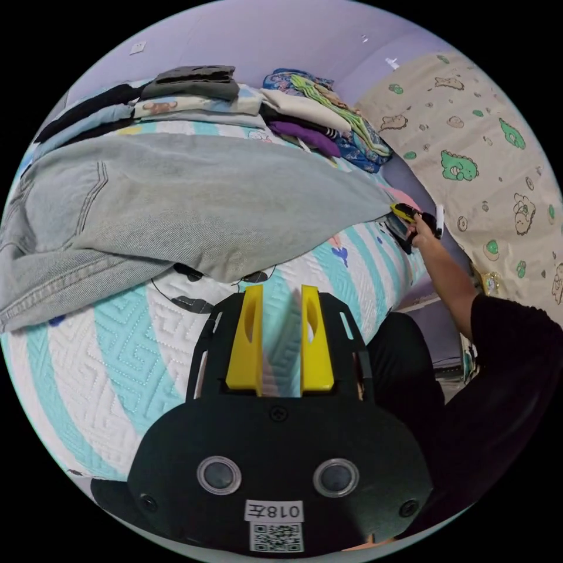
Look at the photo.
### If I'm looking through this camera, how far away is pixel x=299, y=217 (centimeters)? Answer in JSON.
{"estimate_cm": 31.2}

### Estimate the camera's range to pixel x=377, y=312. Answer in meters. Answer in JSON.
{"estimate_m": 0.394}

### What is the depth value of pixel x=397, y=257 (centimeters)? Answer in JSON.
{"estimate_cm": 58.6}

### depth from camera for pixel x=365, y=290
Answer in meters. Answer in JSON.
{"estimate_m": 0.363}

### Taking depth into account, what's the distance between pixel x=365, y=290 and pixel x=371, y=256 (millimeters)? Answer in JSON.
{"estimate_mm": 142}

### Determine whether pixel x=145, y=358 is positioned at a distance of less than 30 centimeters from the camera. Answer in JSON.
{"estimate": true}

